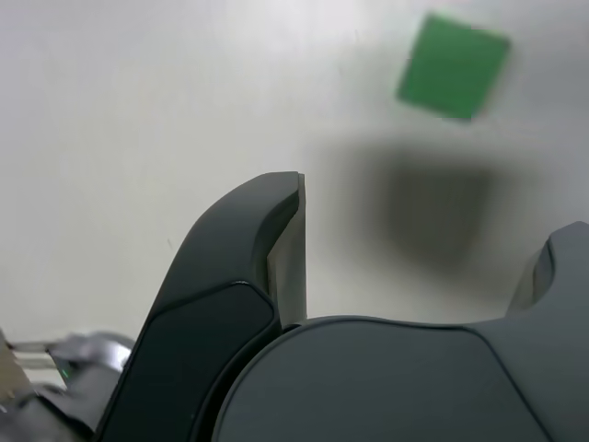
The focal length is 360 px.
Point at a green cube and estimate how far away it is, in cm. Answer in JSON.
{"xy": [453, 66], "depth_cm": 20.0}
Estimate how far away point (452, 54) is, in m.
0.20
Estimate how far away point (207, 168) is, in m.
0.27
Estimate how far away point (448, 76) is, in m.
0.20
